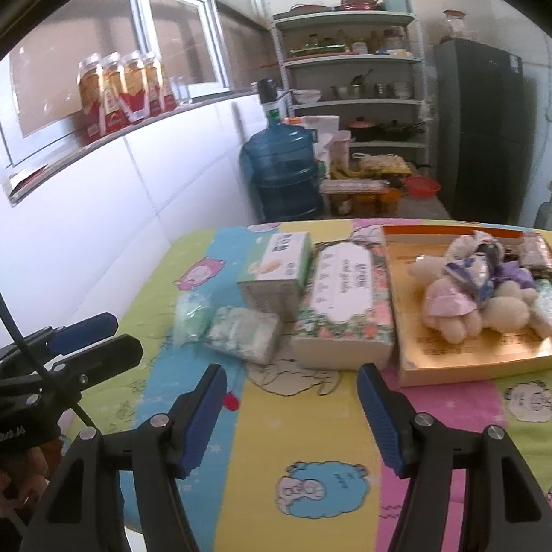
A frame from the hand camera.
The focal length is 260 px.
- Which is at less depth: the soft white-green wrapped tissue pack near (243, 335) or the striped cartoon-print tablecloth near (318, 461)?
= striped cartoon-print tablecloth
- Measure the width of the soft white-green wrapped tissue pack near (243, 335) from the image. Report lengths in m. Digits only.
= 0.055
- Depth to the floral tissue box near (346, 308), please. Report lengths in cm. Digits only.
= 22.3
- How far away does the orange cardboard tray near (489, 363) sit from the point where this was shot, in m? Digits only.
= 0.178
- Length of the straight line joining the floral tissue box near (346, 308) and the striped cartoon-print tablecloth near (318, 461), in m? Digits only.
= 0.135
